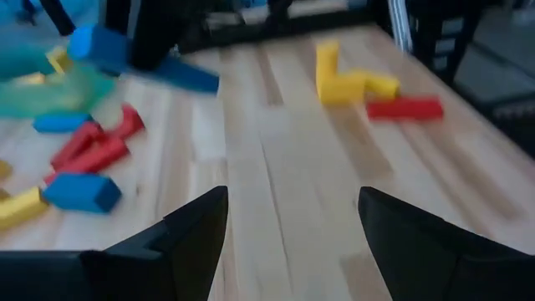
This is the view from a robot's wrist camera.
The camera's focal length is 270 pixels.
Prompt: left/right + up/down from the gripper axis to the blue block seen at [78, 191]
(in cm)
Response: The sideways and vertical offset from the gripper's axis to the blue block seen at [78, 191] is 20.1 cm left and 7.2 cm down.

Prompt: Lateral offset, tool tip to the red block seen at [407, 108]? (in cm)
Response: It comes to 16.2 cm right.

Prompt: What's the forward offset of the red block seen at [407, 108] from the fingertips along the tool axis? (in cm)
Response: Still 24.2 cm.

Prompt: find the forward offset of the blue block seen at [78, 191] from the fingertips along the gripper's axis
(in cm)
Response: The blue block seen at [78, 191] is 14.1 cm ahead.

